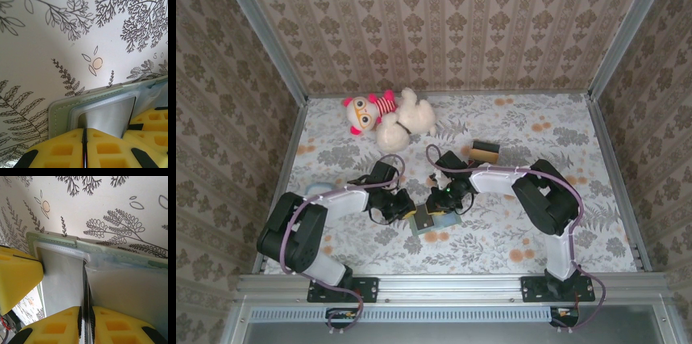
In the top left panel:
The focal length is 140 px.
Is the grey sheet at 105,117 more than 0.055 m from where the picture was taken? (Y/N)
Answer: Y.
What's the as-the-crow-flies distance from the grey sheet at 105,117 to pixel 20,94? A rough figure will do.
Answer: About 0.06 m.
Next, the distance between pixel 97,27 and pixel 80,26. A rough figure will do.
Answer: About 0.01 m.
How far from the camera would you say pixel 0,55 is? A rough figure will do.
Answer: About 0.05 m.
